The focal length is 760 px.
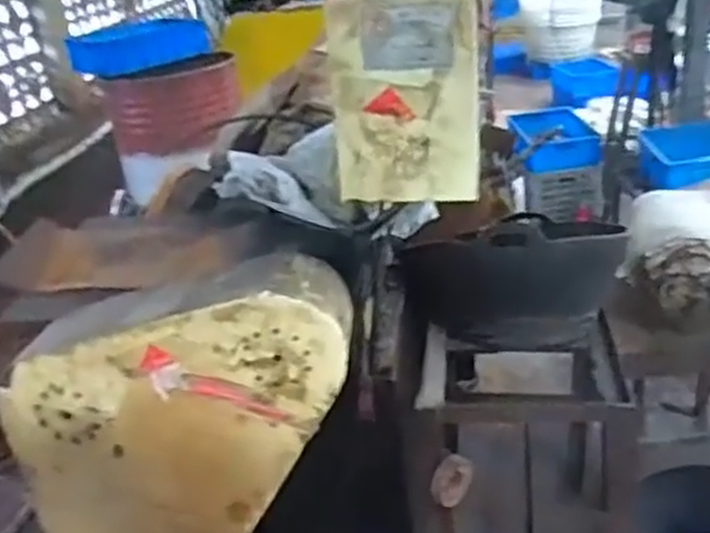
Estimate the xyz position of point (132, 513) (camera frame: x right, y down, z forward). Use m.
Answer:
(-0.398, 0.443, 1.401)

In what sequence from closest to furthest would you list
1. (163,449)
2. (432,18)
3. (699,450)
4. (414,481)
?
(432,18)
(163,449)
(414,481)
(699,450)

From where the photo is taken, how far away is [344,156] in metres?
1.103

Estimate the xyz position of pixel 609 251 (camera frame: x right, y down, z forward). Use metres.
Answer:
(0.528, -0.033, 1.548)

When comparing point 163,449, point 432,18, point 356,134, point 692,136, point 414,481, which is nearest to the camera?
point 432,18

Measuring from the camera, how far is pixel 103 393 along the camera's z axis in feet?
4.156

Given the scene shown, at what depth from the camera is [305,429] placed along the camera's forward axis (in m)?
1.239

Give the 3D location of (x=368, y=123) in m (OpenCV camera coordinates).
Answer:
(0.019, -0.201, 1.059)

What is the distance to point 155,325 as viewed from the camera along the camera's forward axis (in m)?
1.211

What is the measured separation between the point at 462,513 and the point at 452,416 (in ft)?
0.786

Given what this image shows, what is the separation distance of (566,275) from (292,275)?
668mm

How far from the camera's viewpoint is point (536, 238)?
1604 mm

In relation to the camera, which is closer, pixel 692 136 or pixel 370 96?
pixel 370 96

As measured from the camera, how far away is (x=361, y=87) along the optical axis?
1.040 m

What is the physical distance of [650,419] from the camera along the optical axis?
2248mm

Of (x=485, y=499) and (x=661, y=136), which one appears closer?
(x=485, y=499)

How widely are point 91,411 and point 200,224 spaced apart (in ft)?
1.609

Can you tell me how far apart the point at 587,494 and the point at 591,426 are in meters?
0.168

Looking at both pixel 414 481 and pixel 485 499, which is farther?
pixel 485 499

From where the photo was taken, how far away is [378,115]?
1.049 meters

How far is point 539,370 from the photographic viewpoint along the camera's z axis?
8.396 feet

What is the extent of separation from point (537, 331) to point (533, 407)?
14.24 inches

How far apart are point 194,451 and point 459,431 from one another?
0.843 metres
